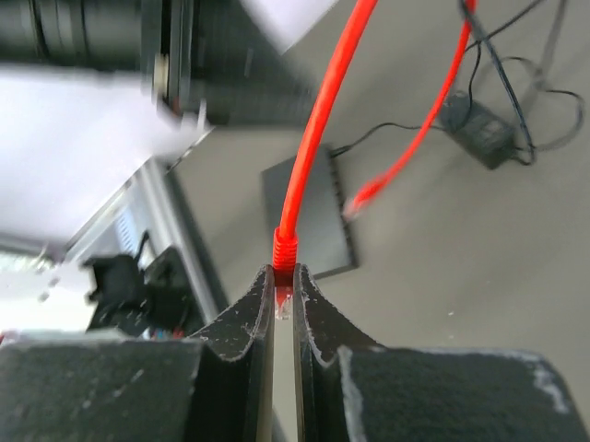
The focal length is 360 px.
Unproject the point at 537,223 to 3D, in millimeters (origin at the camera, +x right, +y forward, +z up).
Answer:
(221, 325, 1)

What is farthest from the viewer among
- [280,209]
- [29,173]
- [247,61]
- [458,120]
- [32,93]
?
[29,173]

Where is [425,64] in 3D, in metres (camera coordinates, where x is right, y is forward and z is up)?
(0.156, 0.429, 0.191)

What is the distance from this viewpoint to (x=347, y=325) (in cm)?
8.8

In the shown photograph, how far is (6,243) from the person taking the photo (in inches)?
26.36

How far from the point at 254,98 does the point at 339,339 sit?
6.11 inches

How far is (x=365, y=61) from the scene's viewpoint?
0.478 metres

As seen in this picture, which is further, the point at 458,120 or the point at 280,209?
the point at 280,209

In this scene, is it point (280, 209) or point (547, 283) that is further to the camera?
point (280, 209)

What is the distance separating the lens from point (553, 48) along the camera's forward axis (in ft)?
1.176

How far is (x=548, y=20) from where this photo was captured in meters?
0.368

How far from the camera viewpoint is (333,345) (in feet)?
0.241

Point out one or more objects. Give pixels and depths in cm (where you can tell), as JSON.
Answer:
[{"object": "red cable", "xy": [318, 121]}, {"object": "small black power adapter", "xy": [479, 129], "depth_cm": 33.3}]

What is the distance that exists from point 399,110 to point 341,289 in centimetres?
22.3

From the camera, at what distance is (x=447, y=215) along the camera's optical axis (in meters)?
0.369

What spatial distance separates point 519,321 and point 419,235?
11.9 centimetres

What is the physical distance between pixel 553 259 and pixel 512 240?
0.116ft

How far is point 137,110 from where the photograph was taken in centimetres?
61.5
